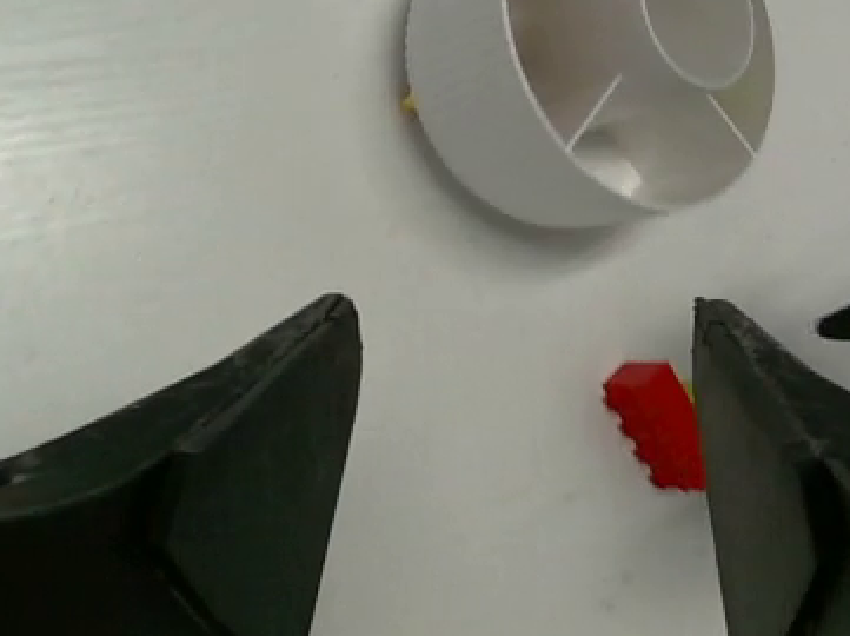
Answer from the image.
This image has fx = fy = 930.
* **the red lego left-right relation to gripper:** right
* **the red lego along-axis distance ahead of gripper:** 12.3 centimeters
